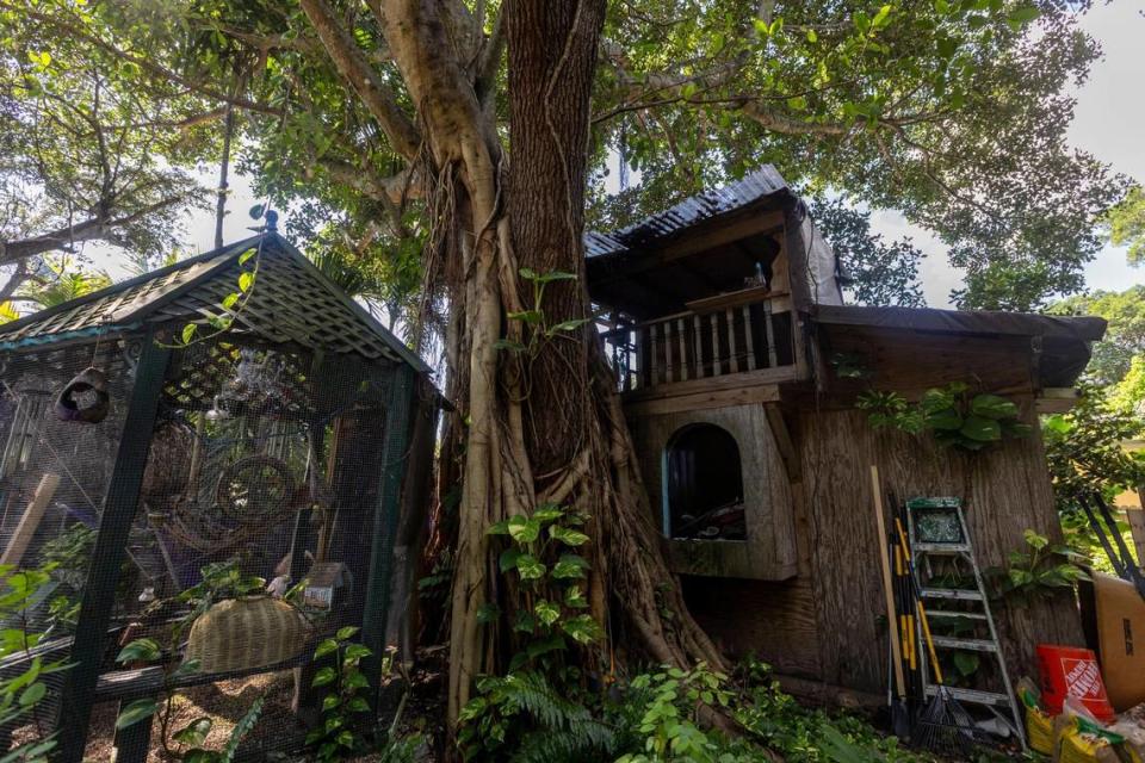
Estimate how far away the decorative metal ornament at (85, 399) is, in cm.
234.4
